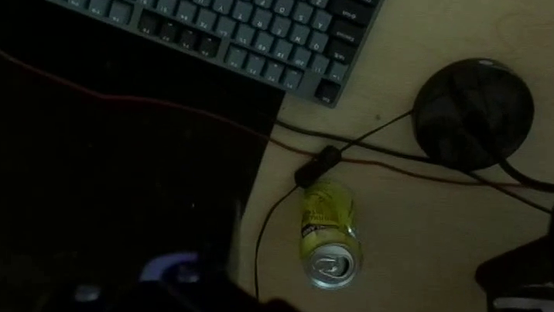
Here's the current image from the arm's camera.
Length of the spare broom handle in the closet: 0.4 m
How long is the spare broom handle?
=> The spare broom handle is 0.4 m long.
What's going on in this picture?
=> A dim view from above shows a tabletop with part of a keyboard, a yellow can lying on its side, several cables, a round black base and a dark mat.
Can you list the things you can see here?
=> keyboard, can, cables, black round base, black mat, table
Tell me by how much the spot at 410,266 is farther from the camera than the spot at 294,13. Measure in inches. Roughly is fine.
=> 6 in
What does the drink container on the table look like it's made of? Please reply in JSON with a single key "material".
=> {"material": "metal"}
